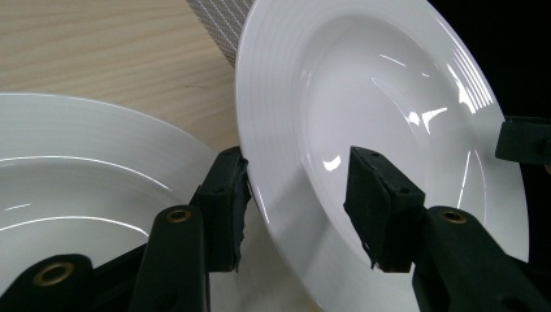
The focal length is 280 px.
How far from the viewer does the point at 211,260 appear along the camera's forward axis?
75 millimetres

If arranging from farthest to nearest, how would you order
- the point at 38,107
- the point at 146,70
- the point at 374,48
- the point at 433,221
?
1. the point at 146,70
2. the point at 374,48
3. the point at 38,107
4. the point at 433,221

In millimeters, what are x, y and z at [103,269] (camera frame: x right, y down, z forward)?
(-38, 25, 62)

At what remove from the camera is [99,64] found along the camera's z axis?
0.189 meters

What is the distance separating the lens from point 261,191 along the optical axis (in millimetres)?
90

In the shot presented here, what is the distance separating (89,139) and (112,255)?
5.7cm

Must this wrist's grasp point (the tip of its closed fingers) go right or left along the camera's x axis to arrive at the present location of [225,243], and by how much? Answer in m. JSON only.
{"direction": "left", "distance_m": 0.023}

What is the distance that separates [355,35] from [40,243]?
0.628 ft

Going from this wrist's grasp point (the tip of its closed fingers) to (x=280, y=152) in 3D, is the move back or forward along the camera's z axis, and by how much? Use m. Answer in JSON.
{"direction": "back", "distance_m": 0.018}

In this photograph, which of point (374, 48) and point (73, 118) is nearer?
point (73, 118)

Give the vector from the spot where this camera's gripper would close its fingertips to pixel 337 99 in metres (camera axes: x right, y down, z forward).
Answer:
(0.026, -0.040, 0.048)

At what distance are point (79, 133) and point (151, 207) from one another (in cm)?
4.7

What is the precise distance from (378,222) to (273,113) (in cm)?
4.8

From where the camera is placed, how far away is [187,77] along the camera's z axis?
8.53 inches

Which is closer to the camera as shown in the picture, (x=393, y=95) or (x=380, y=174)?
(x=380, y=174)

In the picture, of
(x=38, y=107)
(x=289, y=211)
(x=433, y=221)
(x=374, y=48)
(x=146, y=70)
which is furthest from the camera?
(x=146, y=70)

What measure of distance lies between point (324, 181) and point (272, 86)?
5.4cm

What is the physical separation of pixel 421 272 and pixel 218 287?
4.53 inches

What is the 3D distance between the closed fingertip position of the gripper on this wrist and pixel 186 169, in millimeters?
64

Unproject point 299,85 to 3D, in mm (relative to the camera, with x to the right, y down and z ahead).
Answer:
(10, -30, 121)

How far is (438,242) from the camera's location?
61mm

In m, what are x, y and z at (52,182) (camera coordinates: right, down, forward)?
(-0.101, 0.012, 0.126)

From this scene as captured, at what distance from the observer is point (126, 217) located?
14.3 centimetres

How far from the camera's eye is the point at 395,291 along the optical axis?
9.7 cm

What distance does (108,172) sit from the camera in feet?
0.439

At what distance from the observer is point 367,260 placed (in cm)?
9.8

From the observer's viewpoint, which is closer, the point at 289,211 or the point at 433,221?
the point at 433,221
